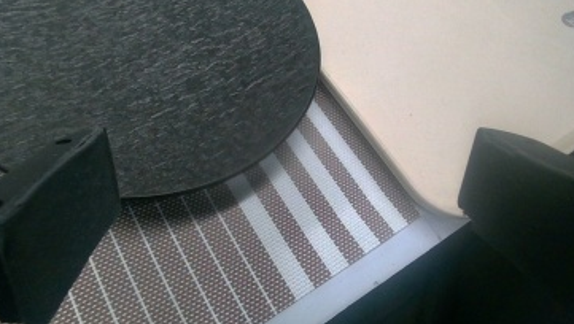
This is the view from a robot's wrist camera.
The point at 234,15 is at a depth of 226 mm.
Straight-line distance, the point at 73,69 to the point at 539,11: 374 mm.
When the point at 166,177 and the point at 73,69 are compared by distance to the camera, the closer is the point at 166,177.
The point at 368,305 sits 175 mm from the camera.
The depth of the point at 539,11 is 319 mm.
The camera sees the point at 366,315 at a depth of 173 mm.
